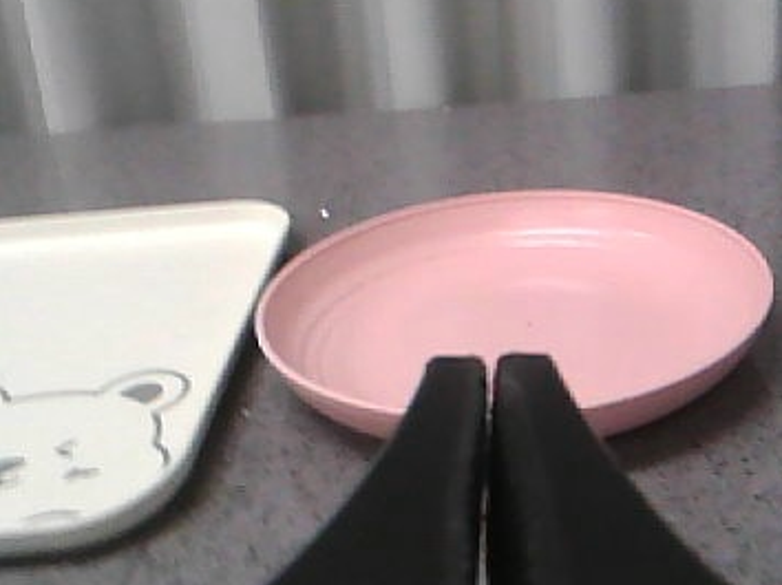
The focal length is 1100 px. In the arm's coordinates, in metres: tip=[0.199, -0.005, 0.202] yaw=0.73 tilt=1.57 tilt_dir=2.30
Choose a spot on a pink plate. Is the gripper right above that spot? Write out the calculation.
Pink plate: pixel (641, 294)
Going straight down, the gripper lands: below the image
Error right in the image ≈ 0.050 m
Error up in the image ≈ 0.296 m
Image right, in the arm's axes = (cos(yaw), sin(yaw)) = (cos(0.73), sin(0.73)) = (0.745, 0.667)
Image up, in the arm's axes = (-sin(yaw), cos(yaw)) = (-0.667, 0.745)
Move = error right × image right + error up × image up = 0.050 × (0.745, 0.667) + 0.296 × (-0.667, 0.745) = (-0.160, 0.254) m
Target = tip + move = (0.199, -0.005) + (-0.160, 0.254) = (0.039, 0.249) m
Distance to move = √((-0.160)² + 0.254²) = 0.300 m
Lined up (within 0.02 m)? 0.300 ≥ 0.02, so no
